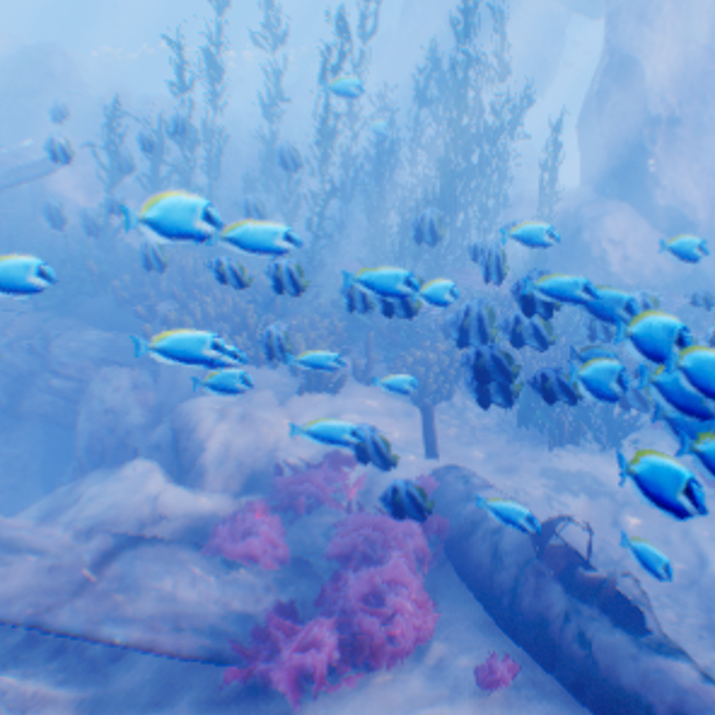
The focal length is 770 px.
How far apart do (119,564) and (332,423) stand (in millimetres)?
3056

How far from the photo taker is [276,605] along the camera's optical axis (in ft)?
26.9

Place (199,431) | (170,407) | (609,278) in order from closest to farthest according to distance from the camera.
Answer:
1. (199,431)
2. (170,407)
3. (609,278)

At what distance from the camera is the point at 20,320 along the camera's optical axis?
1706 centimetres

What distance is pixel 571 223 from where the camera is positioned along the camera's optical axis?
69.8 ft

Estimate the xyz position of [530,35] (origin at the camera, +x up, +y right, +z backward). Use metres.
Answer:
(15.51, 8.43, -35.88)

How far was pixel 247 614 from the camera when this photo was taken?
8.54 m

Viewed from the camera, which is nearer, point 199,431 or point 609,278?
point 199,431

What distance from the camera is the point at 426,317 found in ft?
54.2

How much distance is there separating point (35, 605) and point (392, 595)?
10.8 feet

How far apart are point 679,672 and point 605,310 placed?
3.43 m

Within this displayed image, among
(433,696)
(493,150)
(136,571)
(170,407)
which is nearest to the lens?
(433,696)

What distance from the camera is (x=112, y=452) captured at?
46.4 ft

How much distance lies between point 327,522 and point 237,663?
3175mm

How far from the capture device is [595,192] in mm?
24950

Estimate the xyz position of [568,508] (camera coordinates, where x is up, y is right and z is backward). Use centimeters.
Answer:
(-233, 331, -1156)

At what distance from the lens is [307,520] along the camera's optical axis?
35.9 ft

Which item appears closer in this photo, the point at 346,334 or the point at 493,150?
the point at 346,334

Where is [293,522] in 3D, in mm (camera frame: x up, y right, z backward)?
(-2187, -725, -10713)

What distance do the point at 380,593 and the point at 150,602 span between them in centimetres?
228

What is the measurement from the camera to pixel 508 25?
115ft

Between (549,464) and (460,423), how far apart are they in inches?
76.3
